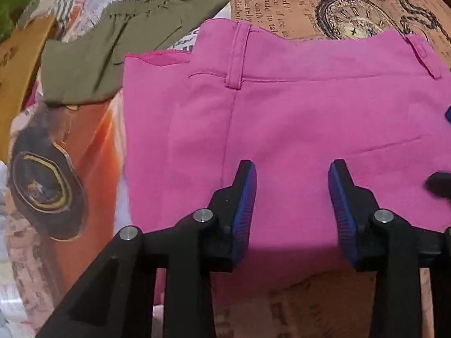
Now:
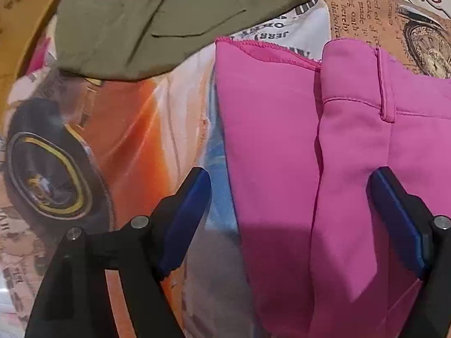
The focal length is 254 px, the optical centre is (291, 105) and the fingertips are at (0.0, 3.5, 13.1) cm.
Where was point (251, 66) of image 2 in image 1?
[151, 72]
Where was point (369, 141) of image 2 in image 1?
[208, 108]
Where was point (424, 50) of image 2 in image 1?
[343, 19]
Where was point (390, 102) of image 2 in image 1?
[236, 69]
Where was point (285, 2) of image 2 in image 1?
[208, 11]
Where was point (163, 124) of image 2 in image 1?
[115, 128]
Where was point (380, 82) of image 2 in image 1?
[230, 53]
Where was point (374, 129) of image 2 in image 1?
[217, 97]
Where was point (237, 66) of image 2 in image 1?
[139, 74]
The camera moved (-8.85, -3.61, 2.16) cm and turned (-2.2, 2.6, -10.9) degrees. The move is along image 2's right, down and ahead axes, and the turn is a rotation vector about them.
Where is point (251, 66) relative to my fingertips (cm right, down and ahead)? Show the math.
Match in image 1: (151, 72)
Lens distortion: too large to triangulate
Estimated depth ≈ 15.5 cm
Right of the camera = (x − centre x) × depth / focal length = (251 − 291) × 15.5 / 254 = -2.4 cm
Down from the camera = (y − centre y) × depth / focal length = (66 − 105) × 15.5 / 254 = -2.4 cm
From the fingertips = (right, down, depth) − fingertips = (-2.4, -2.4, 15.5) − (0.0, 3.5, 13.1) = (-2.4, -5.9, 2.4) cm
Is that point where the fingertips would close? no
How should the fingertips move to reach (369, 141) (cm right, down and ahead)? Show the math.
Match in image 1: (208, 108)
Lens distortion: small
Without the rotation = (208, 108) rotated by (2.2, -2.6, 10.9) degrees = (197, 81)
Parallax in x = 197 − 369 = -172 px
Pixels from centre = 197 − 291 = -94 px
Depth = (focal length × move right − pixels from centre × move ahead) / parallax = (254 × (-8.85) − (-94) × 2.16) / (-172) = (-2247.9 − (-203.04)) / (-172) = -2044.86 / (-172) = 11.9 cm
Right of the camera ≈ 3.8 cm
Down from the camera ≈ 1.8 cm
From the fingertips = (right, down, depth) − fingertips = (3.8, 1.8, 11.9) − (0.0, 3.5, 13.1) = (3.8, -1.7, -1.2) cm
Is that point where the fingertips would close? no
